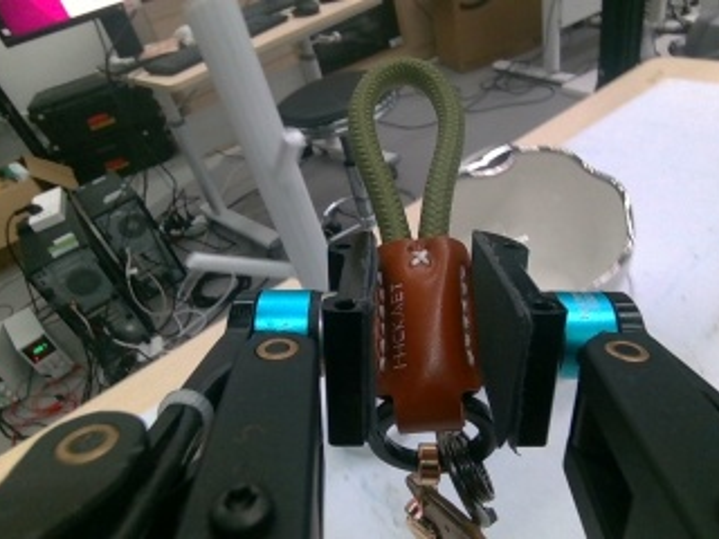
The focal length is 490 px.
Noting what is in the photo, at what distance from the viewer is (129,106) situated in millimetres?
2413

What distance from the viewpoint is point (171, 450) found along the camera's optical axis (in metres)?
0.063

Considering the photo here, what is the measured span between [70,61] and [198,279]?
1.701 meters

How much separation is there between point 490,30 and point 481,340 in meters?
2.984

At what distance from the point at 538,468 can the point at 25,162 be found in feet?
8.932

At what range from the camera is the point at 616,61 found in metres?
1.356

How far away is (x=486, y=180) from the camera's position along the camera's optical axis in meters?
0.332

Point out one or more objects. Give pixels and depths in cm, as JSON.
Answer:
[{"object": "keychain", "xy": [421, 326], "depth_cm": 10.2}]

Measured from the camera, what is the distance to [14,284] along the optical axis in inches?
82.35

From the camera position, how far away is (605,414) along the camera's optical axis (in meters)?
0.065

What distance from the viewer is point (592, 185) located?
325 mm

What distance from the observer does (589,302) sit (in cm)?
8.6

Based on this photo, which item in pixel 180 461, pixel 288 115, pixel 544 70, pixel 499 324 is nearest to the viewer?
pixel 180 461

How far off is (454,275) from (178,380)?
36.8 cm

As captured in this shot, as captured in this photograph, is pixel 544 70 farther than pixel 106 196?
Yes

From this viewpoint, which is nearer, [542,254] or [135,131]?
[542,254]

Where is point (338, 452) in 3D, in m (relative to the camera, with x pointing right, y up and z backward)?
(-0.014, -0.119, -0.317)

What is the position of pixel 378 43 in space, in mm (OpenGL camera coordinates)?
(112, 1293, -2783)
